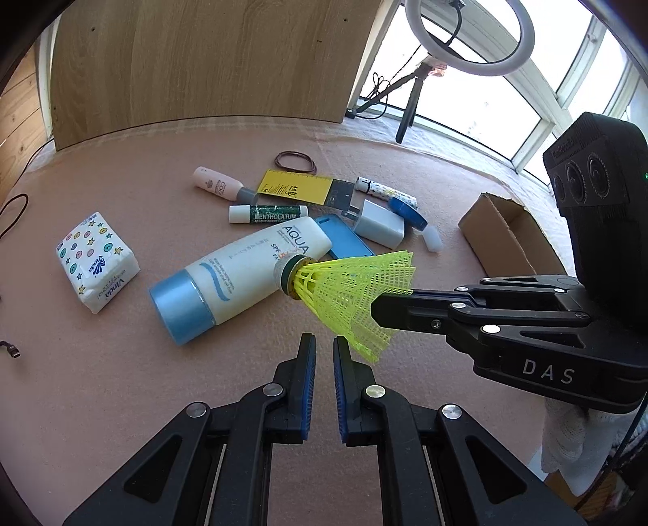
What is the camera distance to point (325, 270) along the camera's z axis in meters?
0.130

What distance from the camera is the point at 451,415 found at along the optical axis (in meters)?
0.062

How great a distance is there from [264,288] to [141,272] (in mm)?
104

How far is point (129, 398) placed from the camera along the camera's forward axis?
0.353ft

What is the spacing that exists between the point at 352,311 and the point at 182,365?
0.370 feet

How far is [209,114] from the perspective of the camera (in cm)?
30.8

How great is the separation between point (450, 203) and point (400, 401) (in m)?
0.360

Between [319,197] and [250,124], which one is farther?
[250,124]

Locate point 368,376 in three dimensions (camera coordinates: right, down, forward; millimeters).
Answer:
(17, 40, 92)

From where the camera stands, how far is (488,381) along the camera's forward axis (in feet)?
0.621

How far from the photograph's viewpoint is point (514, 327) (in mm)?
72

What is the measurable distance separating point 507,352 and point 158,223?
0.832 feet

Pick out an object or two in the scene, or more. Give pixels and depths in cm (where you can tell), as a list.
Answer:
- mat (121, 384)
- open box (506, 230): 23.5 cm
- shuttlecock (344, 291): 12.6 cm
- tube (242, 275): 15.2 cm

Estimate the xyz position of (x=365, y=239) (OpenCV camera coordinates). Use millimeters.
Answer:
(39, -36, 240)

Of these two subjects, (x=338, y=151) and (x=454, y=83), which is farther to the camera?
(x=454, y=83)

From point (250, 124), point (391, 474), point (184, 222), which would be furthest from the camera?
point (250, 124)

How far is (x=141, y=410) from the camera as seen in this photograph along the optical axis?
0.107 m

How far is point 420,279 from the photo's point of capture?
233 millimetres
